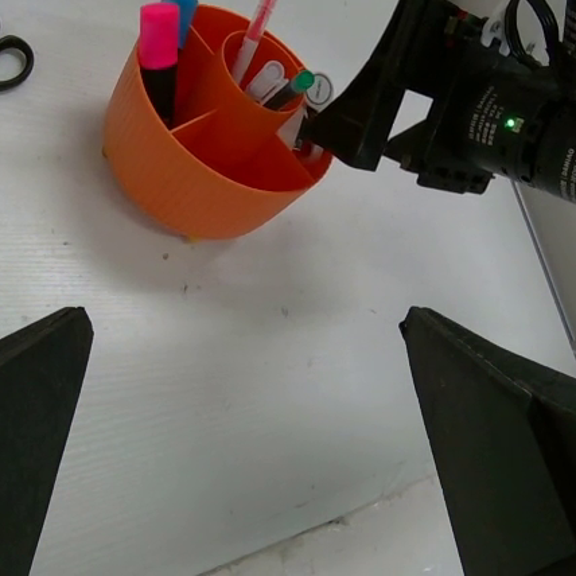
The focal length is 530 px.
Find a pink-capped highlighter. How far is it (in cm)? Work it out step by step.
Location: (160, 16)
Edges: (139, 63), (177, 64)
Size in pixels = √((177 − 139)² + (64 − 63)²) = 38 px
True size ≈ 2.2 cm
Distance from the camera = focal length × true size ÷ size in pixels = 530 × 2.2 ÷ 38 = 30.7 cm
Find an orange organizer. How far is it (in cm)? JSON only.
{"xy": [217, 175], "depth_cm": 31.3}
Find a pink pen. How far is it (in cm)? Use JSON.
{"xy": [256, 30], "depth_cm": 31.9}
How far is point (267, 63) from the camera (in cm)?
34.4
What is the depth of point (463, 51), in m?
0.282
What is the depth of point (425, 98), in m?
0.696
